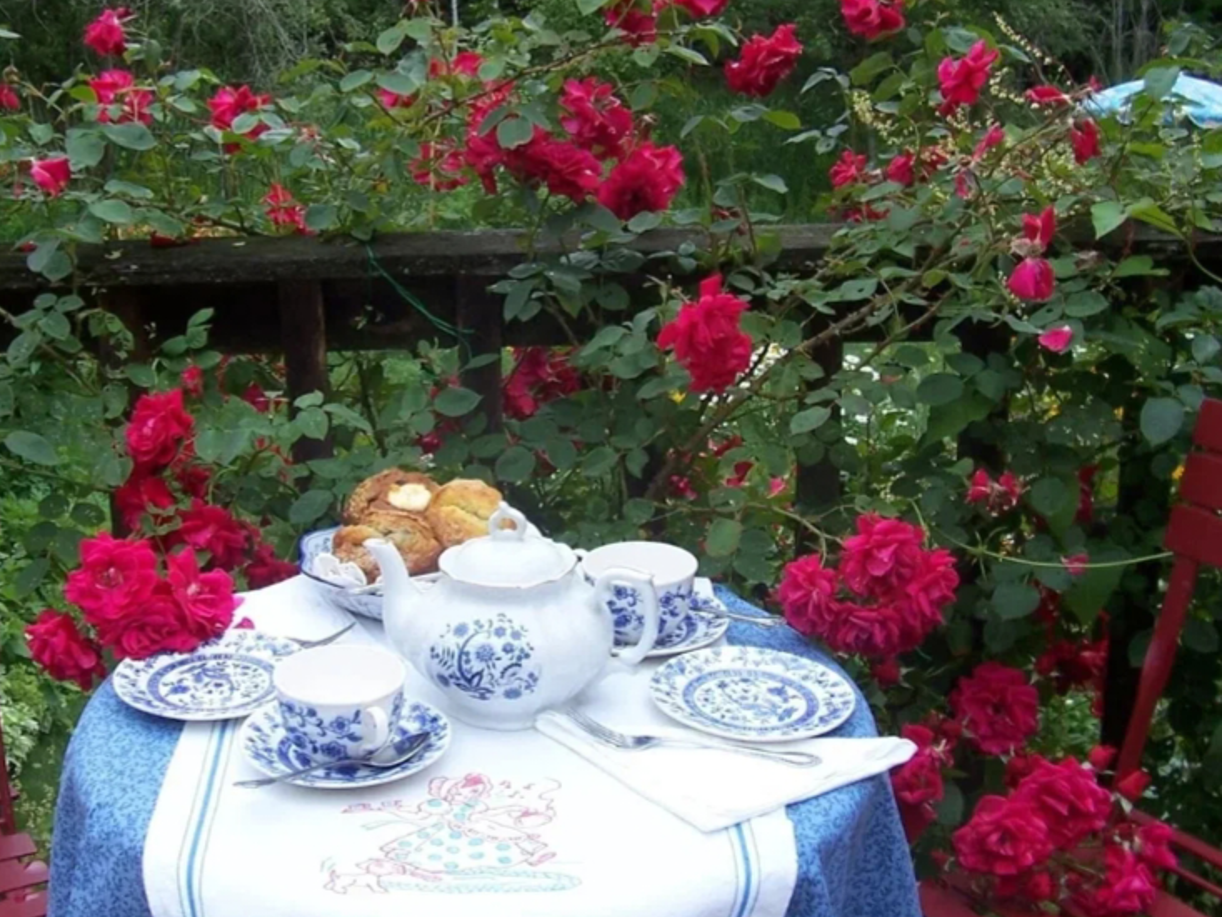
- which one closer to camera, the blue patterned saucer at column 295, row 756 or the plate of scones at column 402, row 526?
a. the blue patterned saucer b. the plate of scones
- a.
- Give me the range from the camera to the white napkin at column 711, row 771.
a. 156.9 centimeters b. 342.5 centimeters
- a.
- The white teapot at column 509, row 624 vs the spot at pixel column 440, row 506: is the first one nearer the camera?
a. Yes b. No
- a.
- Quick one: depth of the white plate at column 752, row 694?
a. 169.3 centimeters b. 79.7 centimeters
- a.
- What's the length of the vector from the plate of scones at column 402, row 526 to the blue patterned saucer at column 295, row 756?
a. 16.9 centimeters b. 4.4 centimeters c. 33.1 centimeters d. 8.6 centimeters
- c.
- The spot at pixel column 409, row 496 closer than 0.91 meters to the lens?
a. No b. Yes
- a.
